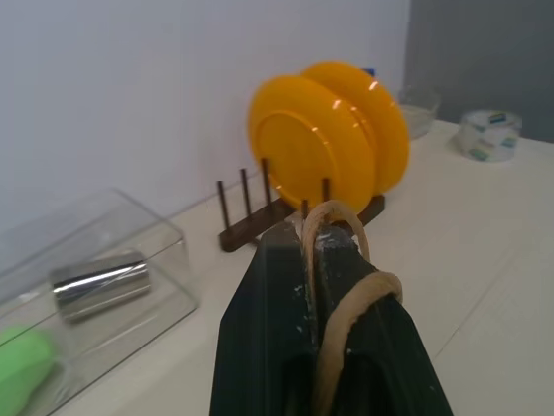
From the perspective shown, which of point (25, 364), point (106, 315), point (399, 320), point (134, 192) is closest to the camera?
point (399, 320)

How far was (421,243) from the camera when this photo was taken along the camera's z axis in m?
0.476

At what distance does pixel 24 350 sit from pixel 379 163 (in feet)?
1.358

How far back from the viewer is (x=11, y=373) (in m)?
0.318

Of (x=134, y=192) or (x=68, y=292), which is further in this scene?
(x=134, y=192)

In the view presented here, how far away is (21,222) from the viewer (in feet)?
1.442

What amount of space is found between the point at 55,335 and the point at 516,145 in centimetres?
73.6

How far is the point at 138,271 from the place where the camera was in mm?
423

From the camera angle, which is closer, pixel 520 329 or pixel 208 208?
pixel 520 329

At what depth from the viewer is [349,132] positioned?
400 millimetres

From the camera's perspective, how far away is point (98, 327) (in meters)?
0.401

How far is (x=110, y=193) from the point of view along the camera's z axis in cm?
50.0

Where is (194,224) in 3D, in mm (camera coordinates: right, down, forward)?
(-116, 24, 548)

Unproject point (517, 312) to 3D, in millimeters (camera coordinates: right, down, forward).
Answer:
(230, 100, 379)

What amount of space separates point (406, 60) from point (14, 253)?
840mm

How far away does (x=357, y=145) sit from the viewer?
404 millimetres

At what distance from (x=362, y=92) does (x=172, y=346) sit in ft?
1.119

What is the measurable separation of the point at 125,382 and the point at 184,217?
0.257m

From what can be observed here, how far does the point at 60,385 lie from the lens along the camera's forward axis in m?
0.349

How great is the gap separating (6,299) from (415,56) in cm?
87.7

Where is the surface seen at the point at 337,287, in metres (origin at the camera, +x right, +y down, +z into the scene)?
(0.010, 0.013, 0.067)

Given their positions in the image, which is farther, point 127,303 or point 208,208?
point 208,208

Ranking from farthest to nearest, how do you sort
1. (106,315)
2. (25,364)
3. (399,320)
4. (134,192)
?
1. (134,192)
2. (106,315)
3. (25,364)
4. (399,320)
